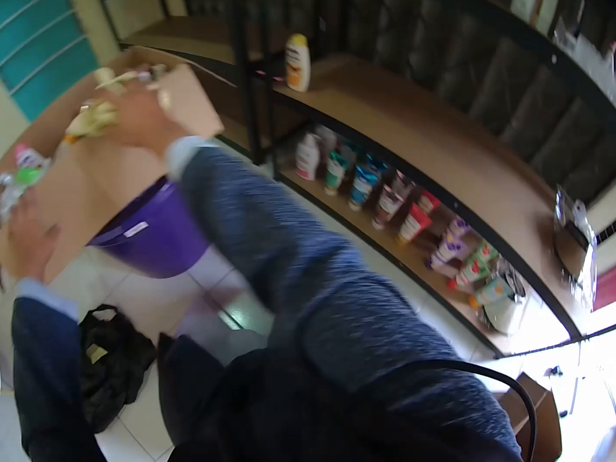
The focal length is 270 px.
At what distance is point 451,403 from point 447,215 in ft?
2.804

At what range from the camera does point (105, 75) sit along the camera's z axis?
0.269m

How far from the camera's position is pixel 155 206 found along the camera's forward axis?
0.496 metres

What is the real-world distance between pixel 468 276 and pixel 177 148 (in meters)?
0.856

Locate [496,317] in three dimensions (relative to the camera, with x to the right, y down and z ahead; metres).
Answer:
(0.660, 0.275, 0.714)

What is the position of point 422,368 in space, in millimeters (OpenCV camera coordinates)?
(77, 86, 146)

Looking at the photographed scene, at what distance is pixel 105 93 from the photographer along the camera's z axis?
26.1 centimetres

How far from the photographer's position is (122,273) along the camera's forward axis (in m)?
0.836

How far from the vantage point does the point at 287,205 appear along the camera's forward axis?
0.235m

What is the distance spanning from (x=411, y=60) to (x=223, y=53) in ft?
2.303

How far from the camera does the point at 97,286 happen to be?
0.787 meters

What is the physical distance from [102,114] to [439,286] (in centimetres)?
101.1

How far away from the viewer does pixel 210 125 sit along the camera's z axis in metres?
0.468

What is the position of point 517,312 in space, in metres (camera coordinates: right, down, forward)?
(0.801, 0.275, 0.737)

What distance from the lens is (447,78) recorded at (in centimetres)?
76.9

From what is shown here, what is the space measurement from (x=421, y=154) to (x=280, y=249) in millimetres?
522

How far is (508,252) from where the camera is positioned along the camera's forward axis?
0.514m
